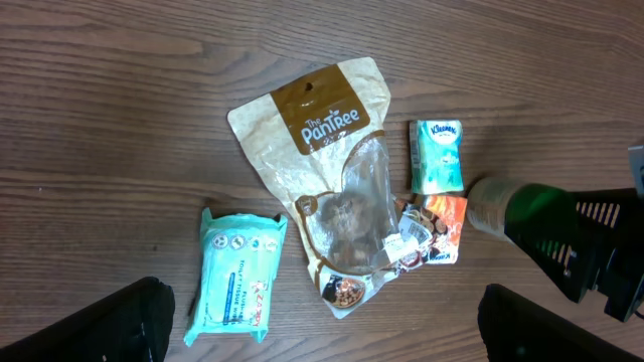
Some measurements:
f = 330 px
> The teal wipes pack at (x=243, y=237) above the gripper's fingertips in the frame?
Yes.
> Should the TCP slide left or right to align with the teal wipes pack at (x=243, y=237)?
Left.
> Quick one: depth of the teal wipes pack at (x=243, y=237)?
~293 millimeters.
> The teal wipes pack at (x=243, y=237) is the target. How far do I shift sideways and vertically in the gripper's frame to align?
Left 72 millimeters and down 102 millimeters.
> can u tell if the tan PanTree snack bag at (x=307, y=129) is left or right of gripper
Left.
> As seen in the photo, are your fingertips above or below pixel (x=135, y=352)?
Above.
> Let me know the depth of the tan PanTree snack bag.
~285 millimeters.
